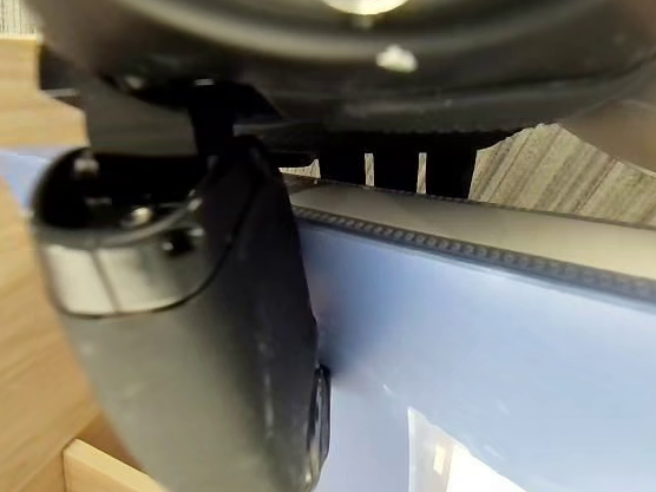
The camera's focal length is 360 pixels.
**How far off is point (465, 414) from whoever took this picture? (Unit: centimeters)**
About 7.2 centimeters.

**How far off is point (552, 187) from whoever took this picture? (Unit: centimeters)**
About 60.4 centimeters.

**How far off is point (467, 216) from whoever took this picture? (Unit: centimeters)**
About 7.0 centimeters.

**How far off is point (208, 64) from whoever took this picture? (Unit: centimeters)**
About 4.9 centimeters.

**How far off is point (60, 427) from whoever took this picture? (Unit: centimeters)**
About 38.6 centimeters.

**How far off is point (184, 24) from whoever took this picture? (Unit: centimeters)**
About 4.5 centimeters.

**Need depth of point (20, 473) from the camera. (Unit: centimeters)**
About 35.2 centimeters.

**How far apart are point (552, 187) and point (465, 414) in real space, point to point? (Unit: centimeters)**
About 65.9 centimeters.

